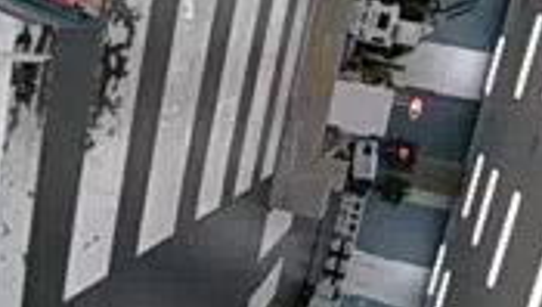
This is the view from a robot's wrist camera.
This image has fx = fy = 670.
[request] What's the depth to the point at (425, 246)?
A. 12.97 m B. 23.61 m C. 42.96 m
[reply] A
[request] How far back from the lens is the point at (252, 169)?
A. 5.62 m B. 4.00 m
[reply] A
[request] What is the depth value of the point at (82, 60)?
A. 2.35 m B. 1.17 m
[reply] A
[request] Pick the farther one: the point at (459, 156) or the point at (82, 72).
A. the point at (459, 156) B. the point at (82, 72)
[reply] A
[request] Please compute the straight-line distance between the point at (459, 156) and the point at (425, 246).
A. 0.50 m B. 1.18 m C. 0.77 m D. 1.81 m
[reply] D
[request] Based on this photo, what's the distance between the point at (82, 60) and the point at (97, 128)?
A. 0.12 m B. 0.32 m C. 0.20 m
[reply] B
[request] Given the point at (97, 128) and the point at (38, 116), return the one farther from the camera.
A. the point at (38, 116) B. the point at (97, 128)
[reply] B
